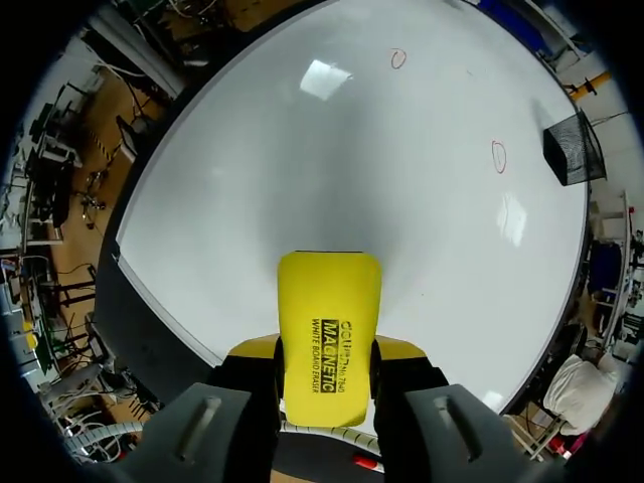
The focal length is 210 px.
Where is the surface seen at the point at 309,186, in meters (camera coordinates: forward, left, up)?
(0.161, 0.014, 0.047)

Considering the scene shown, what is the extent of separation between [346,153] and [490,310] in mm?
206

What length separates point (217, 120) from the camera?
161 millimetres

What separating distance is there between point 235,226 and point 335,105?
0.14 m

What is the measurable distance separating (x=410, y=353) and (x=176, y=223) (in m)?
0.21

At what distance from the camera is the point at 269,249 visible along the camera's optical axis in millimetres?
162

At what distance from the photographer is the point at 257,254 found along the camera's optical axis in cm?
16.2

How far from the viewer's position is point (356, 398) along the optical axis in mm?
86

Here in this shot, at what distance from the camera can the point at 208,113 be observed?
0.527ft

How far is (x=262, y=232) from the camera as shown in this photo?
16.2 cm

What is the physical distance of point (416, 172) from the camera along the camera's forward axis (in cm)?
16.0

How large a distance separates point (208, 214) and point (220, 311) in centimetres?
8.5

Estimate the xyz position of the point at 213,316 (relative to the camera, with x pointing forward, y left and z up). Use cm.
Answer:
(16.4, 10.2, -6.3)

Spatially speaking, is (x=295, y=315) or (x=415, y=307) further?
(x=415, y=307)

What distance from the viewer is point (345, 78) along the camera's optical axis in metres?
0.16

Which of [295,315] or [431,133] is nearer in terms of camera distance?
[295,315]

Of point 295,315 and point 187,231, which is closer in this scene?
point 295,315

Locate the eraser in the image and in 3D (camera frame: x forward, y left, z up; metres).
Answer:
[330, 323], at (0.087, -0.001, -0.033)
